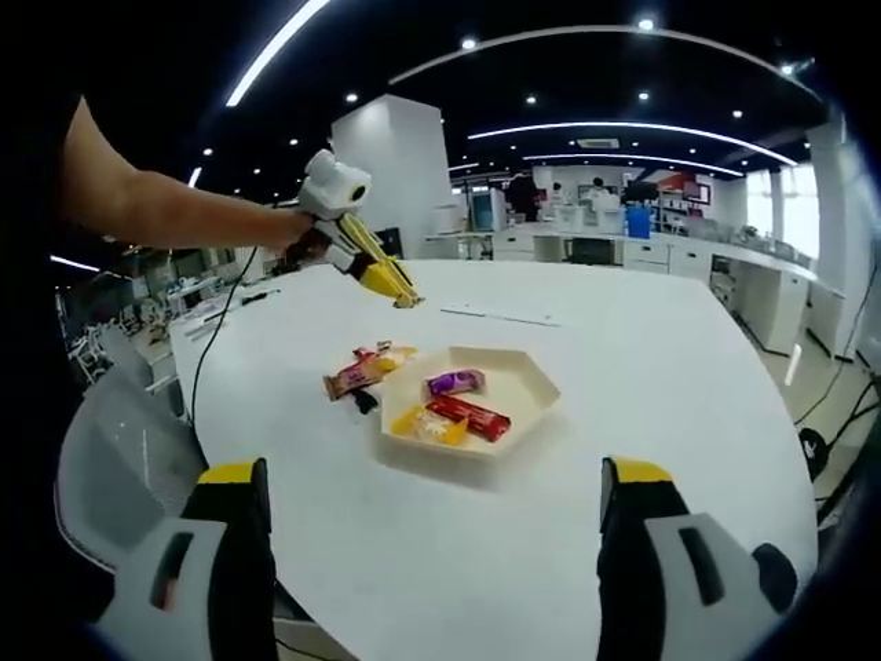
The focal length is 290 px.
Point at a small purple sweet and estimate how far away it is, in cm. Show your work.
Location: (465, 379)
Opposite edges: (425, 387), (483, 377)
Size in the image = sqrt((483 - 425)**2 + (387 - 377)**2) = 59 px
Physical size ~ 7.7 cm
Depth = focal length * physical size / size in the image = 290 * 7.7 / 59 = 37.8 cm
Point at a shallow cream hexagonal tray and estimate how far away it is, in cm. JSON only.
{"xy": [521, 393], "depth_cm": 35.4}
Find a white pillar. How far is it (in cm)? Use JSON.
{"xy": [390, 138], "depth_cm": 261.4}
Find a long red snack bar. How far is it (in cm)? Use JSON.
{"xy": [487, 423], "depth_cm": 29.5}
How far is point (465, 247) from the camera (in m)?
3.65
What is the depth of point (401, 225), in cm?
297.2
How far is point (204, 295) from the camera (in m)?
4.19
